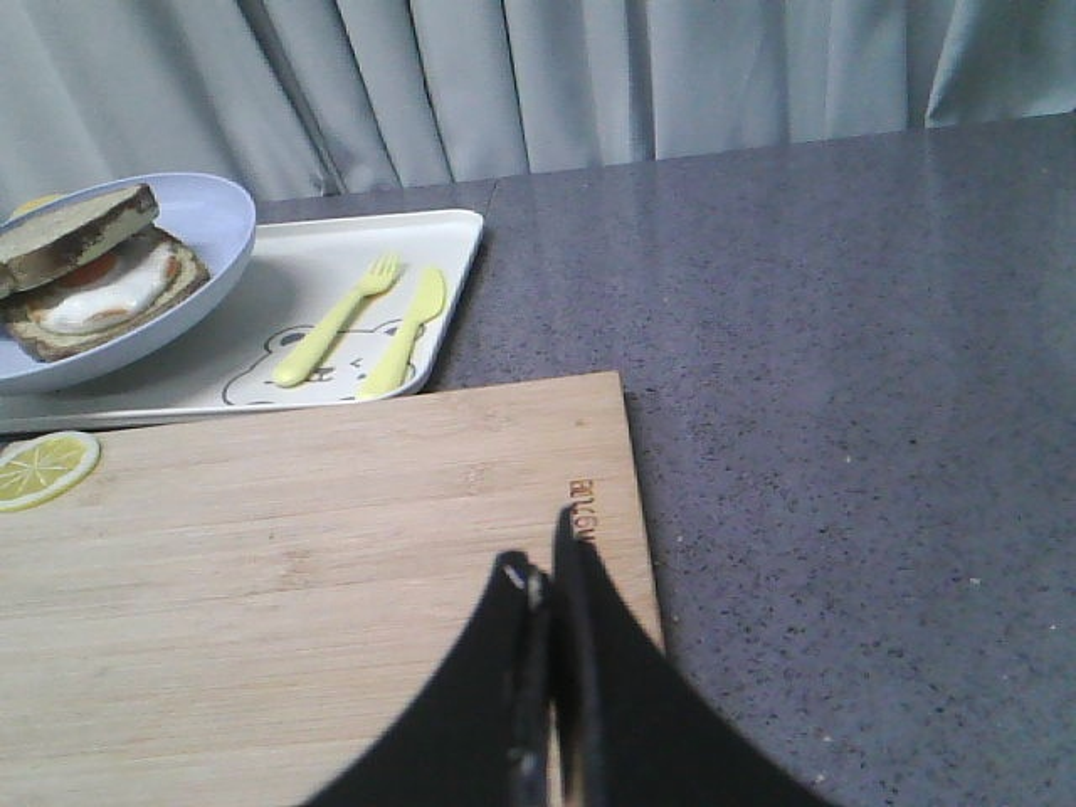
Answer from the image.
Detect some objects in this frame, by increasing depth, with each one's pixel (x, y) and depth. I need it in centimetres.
- wooden cutting board: [232, 611]; 32.2 cm
- lemon slice: [32, 473]; 41.2 cm
- sandwich: [78, 276]; 48.4 cm
- yellow fork: [296, 367]; 48.6 cm
- yellow knife: [427, 301]; 54.0 cm
- light blue plate: [216, 217]; 58.2 cm
- white tray: [296, 271]; 62.1 cm

